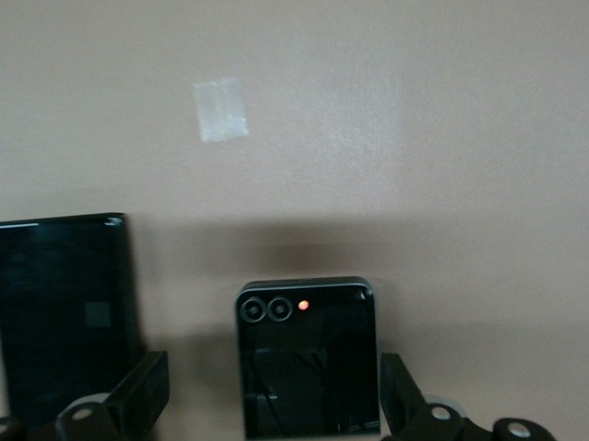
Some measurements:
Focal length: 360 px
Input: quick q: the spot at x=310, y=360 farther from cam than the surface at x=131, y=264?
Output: Nope.
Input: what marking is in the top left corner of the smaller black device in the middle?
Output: two round camera lenses
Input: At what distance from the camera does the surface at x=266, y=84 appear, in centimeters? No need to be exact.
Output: 18 centimeters from the camera.
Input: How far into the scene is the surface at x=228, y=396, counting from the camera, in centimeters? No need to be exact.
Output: Around 20 centimeters.
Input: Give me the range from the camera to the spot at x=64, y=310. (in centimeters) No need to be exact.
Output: Looks like 18 centimeters.
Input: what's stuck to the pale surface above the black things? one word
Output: tape
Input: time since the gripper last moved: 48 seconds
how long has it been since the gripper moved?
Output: 48 seconds
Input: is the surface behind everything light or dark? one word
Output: light
